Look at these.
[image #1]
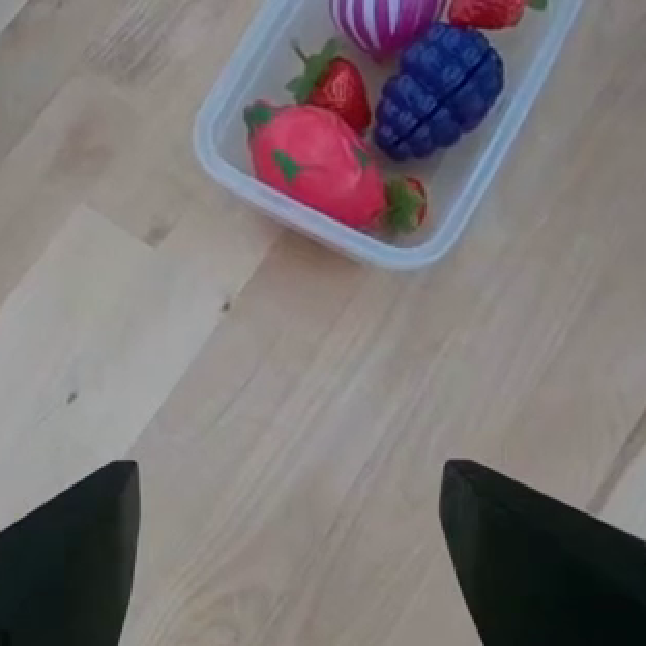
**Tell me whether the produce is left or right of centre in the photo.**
right

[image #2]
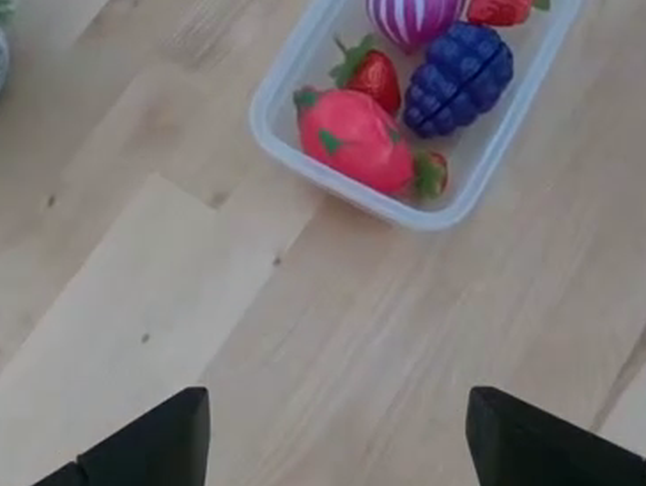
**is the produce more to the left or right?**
right

